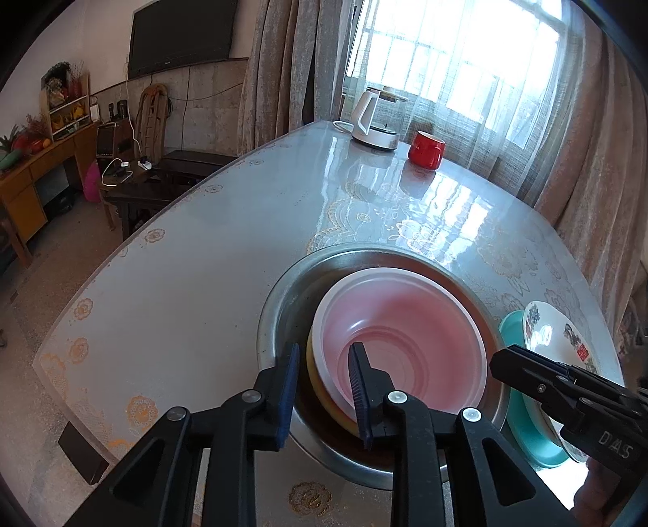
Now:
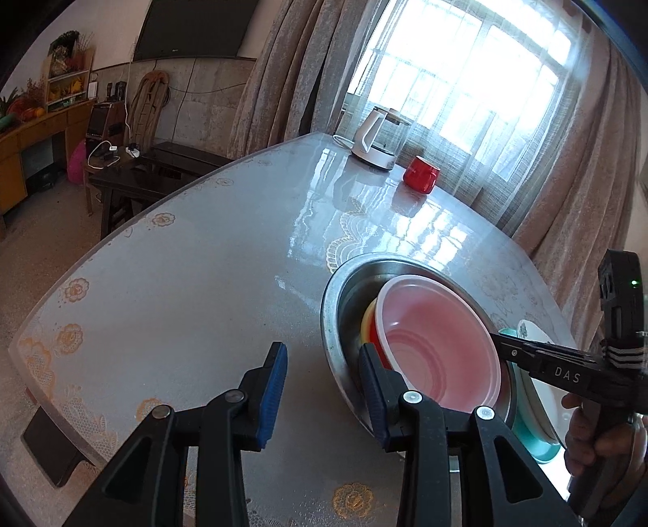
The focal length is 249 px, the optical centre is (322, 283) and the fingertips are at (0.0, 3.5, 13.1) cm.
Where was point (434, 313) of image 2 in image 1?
[415, 307]
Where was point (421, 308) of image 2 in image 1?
[399, 302]
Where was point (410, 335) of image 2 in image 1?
[388, 332]
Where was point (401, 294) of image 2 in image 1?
[370, 289]
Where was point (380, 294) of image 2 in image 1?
[331, 291]
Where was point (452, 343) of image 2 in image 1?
[436, 338]
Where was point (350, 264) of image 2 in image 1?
[309, 261]
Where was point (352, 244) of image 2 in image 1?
[339, 234]
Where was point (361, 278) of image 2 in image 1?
[325, 272]
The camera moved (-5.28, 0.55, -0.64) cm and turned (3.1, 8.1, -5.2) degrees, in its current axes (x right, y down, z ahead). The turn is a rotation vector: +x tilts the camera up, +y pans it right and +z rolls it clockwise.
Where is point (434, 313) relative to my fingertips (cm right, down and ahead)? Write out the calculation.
Same point in image 1: (415, 307)
Lens distortion: too large to triangulate
Estimated depth ≈ 18.7 cm
Right of the camera ≈ 9.2 cm
Down from the camera ≈ 2.5 cm
Offset = (right, down, depth) - fingertips = (9.2, 2.5, 18.7) - (0.0, 3.5, 13.1) = (9.2, -1.0, 5.6) cm
Between the fingers? no
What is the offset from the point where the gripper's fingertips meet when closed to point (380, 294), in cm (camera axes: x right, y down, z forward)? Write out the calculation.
Same point in image 1: (331, 291)
Lens distortion: small
Without the rotation = (331, 291) rotated by (-3.1, -8.1, 5.2) degrees = (294, 304)
Disparity in x = 294 - 380 = -86 px
Pixels from centre = 294 - 322 = -28 px
Depth = (focal length · move right - pixels from centre · move ahead) / disparity = (249 · (-5.28) - (-28) · (-0.64)) / (-86) = (-1314.72 - 17.92) / (-86) = -1332.64 / (-86) = 15.5 cm
Right of the camera = (x - centre x) · depth / focal length = (380 - 322) · 15.5 / 249 = 3.6 cm
Down from the camera = (y - centre y) · depth / focal length = (294 - 283) · 15.5 / 249 = 0.7 cm
Offset = (right, down, depth) - fingertips = (3.6, 0.7, 15.5) - (0.0, 3.5, 13.1) = (3.6, -2.8, 2.4) cm
Between the fingers? no
